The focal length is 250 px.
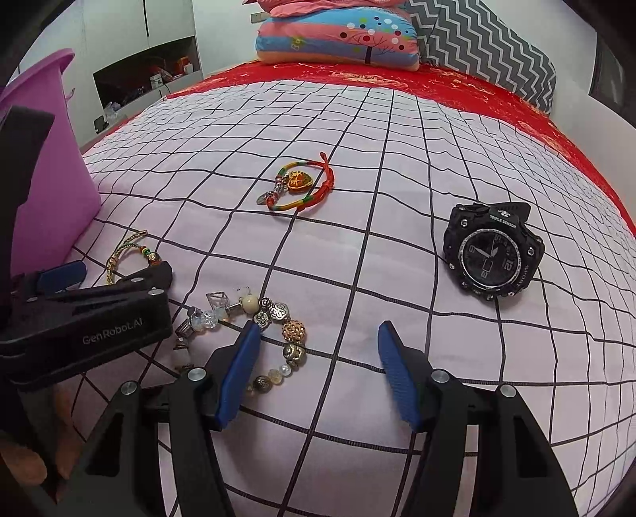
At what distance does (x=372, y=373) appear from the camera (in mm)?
102

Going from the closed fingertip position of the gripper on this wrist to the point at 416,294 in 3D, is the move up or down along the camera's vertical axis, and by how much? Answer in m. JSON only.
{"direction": "up", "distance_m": 0.024}

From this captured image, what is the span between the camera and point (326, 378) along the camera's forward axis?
0.102 metres

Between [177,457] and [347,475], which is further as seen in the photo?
[347,475]

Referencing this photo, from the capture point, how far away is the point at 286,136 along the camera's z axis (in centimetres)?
23.4

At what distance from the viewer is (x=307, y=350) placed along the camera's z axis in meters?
0.110

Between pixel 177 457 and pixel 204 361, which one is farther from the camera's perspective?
pixel 204 361

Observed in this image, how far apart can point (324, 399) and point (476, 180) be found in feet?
0.769

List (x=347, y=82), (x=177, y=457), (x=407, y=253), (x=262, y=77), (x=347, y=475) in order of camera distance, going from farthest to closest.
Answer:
1. (x=262, y=77)
2. (x=347, y=82)
3. (x=407, y=253)
4. (x=347, y=475)
5. (x=177, y=457)

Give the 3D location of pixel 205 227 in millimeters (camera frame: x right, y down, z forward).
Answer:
(-78, -30, 153)

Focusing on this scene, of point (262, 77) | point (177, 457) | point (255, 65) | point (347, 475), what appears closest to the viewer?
point (177, 457)

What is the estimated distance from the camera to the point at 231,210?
161 millimetres

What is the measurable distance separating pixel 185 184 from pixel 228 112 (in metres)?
0.206

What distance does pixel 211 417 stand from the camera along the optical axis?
5.9cm

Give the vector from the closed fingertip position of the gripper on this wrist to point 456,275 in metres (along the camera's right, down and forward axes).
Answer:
(0.081, -0.034, 0.001)

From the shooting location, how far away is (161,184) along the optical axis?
0.187m

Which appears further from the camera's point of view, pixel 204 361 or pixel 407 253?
pixel 407 253

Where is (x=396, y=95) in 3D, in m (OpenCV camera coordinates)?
(0.148, -0.336, 0.361)

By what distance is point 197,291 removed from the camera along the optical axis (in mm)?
127

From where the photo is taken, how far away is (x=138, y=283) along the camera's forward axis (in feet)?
0.309

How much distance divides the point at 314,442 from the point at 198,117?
43.6 cm

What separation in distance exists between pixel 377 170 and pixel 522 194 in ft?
0.583

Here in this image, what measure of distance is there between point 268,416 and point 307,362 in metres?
0.031

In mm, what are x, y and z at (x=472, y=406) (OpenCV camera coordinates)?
(52, 46, 61)

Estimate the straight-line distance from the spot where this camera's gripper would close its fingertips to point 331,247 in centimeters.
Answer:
5.2

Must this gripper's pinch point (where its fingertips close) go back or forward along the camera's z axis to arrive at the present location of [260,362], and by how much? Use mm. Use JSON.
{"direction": "back", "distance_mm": 23}

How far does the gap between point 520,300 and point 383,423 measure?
0.118m
